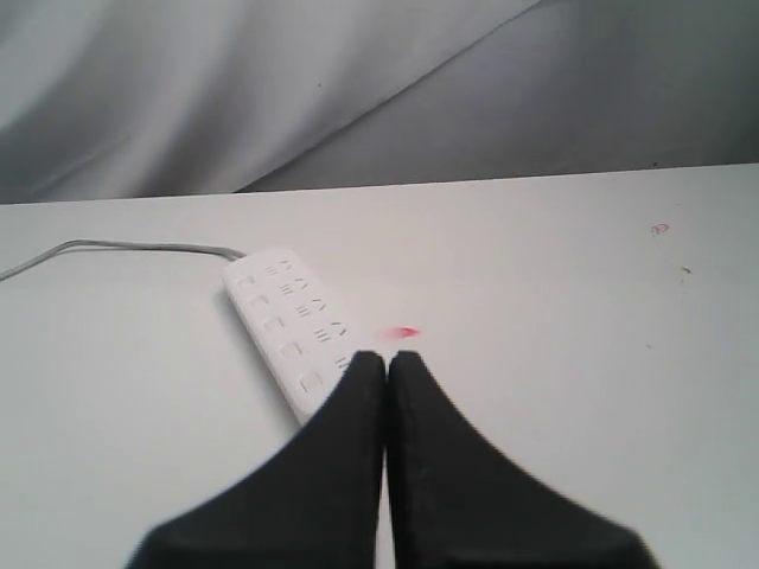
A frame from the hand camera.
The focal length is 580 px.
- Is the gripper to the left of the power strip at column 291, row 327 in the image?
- Nope.
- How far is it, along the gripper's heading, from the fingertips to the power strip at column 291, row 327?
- Around 30.5 centimeters.
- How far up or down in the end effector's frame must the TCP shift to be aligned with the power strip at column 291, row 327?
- Down: 13.4 centimeters.
